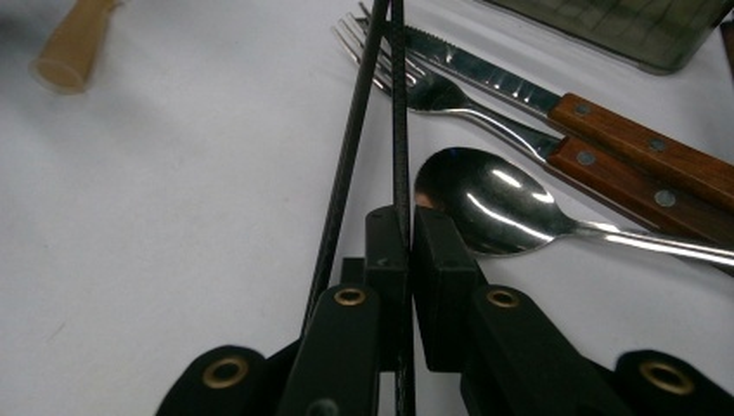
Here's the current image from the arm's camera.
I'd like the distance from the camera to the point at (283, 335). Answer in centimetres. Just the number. 12.0
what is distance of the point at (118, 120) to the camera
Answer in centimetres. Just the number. 17.6
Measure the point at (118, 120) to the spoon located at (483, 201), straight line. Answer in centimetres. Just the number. 17.0
